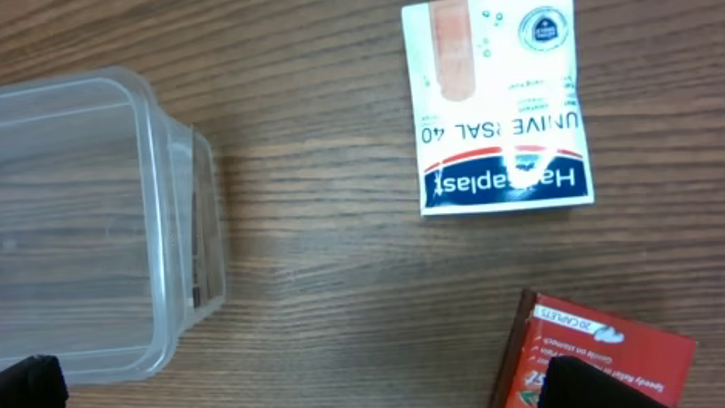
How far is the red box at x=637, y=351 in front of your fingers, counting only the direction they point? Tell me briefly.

Around 0.106 meters forward.

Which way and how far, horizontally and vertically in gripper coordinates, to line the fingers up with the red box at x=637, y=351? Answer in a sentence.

The gripper should go 0.154 meters to the right and 0.085 meters down.

